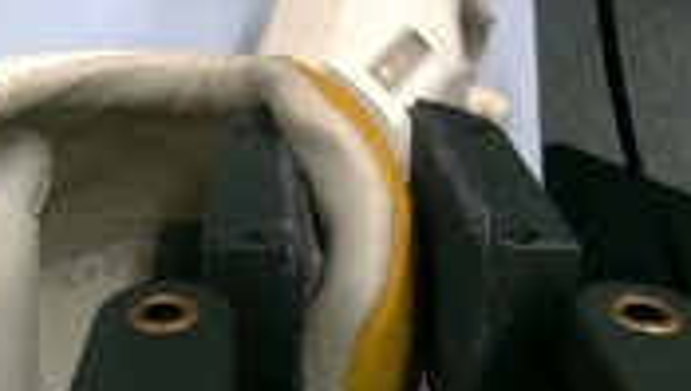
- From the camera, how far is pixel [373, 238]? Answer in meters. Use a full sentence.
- The z-distance from the camera to pixel [373, 238] is 0.090 m.
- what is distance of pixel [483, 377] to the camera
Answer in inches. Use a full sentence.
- In camera coordinates, pixel [483, 377] has a depth of 3.1 in.
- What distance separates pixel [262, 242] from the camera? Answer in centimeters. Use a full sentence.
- The distance from the camera to pixel [262, 242] is 7.6 cm.
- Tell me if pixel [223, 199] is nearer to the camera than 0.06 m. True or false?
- False
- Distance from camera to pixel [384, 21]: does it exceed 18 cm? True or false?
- True
